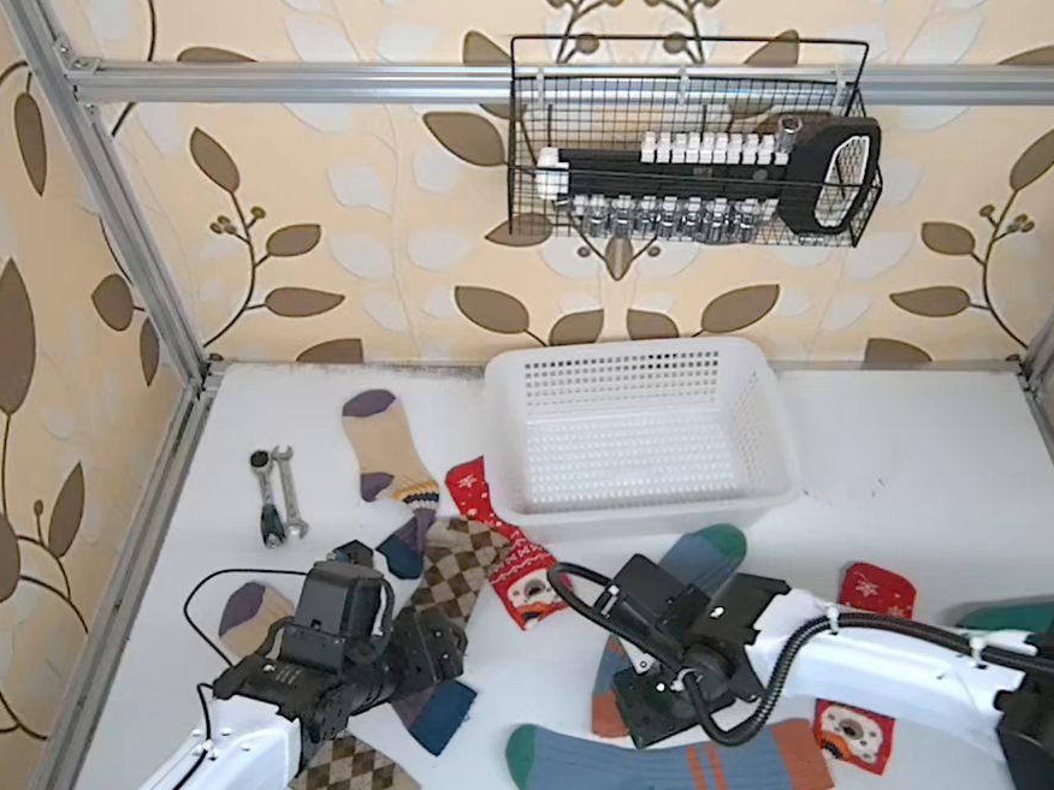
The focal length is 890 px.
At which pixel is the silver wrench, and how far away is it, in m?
(282, 456), 1.130 m
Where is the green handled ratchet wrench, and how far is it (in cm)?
(273, 528), 104.9 cm
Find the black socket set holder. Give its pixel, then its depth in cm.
(822, 173), 85.3 cm
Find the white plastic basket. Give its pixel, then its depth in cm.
(584, 440), 115.2 cm
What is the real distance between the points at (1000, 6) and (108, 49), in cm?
91.8
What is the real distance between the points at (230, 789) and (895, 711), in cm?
40.7
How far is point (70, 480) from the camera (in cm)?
97.8
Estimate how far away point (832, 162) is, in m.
0.84
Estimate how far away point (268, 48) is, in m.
0.93
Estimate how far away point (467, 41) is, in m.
0.92
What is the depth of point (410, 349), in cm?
124.2
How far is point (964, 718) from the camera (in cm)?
50.0
